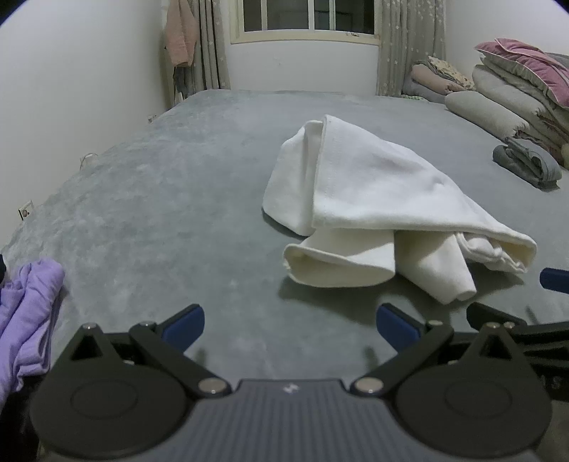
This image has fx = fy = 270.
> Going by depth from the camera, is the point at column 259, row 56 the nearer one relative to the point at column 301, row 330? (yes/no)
No.
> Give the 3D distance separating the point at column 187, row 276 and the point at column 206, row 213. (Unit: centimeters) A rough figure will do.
I get 11 cm.
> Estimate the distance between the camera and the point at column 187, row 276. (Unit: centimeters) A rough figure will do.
I'd say 23 cm.
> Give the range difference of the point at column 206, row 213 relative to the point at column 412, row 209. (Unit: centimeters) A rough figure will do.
Around 12 cm deeper.
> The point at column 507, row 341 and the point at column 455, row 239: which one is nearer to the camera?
Pretty sure it's the point at column 507, row 341.
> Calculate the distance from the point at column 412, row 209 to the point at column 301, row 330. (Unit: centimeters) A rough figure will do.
I get 12 cm.
